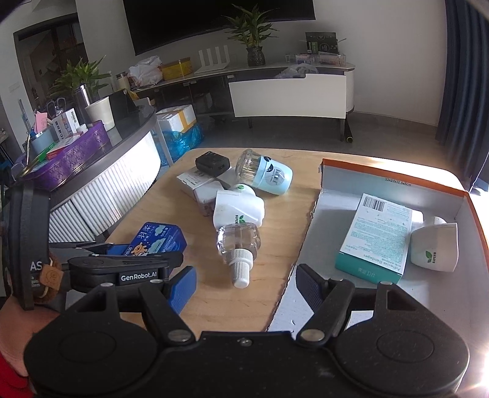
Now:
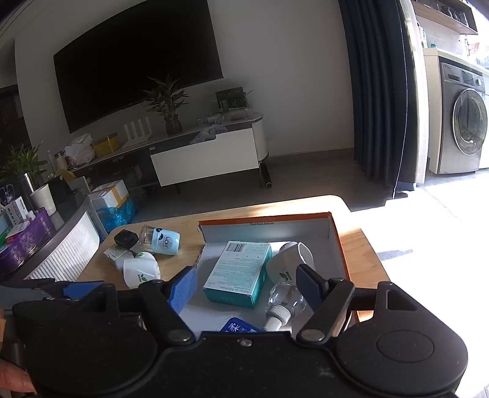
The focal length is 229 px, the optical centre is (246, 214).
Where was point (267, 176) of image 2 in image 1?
[348, 130]
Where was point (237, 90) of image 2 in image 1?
[329, 35]
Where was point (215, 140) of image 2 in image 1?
[304, 79]
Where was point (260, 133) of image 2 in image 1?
[350, 83]
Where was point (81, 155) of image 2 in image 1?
[147, 76]
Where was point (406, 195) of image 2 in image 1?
[479, 193]
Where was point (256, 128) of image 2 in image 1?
[348, 77]
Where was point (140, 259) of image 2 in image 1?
[242, 193]
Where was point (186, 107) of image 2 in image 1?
[271, 42]
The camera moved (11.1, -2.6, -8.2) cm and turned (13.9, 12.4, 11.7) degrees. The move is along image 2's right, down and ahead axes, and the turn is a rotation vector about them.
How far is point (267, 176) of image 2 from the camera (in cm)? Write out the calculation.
Same point in image 1: (348, 130)
Lens distortion: too large to triangulate
Depth by eye ≈ 152.7 cm
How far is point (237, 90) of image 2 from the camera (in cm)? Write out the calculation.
Same point in image 1: (329, 35)
Lens distortion: too large to triangulate
Depth by eye ≈ 134.3 cm
